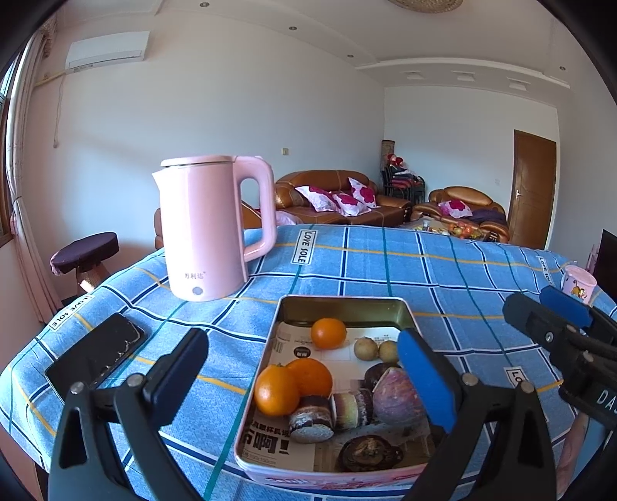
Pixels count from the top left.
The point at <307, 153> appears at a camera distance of 286.9 centimeters.
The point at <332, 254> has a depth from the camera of 43.7 centimeters.
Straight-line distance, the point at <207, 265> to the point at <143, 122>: 209.7 centimeters.
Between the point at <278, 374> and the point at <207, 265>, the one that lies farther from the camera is the point at <207, 265>.
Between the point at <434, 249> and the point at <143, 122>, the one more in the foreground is the point at <434, 249>.
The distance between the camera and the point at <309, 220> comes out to 203.5 centimeters.
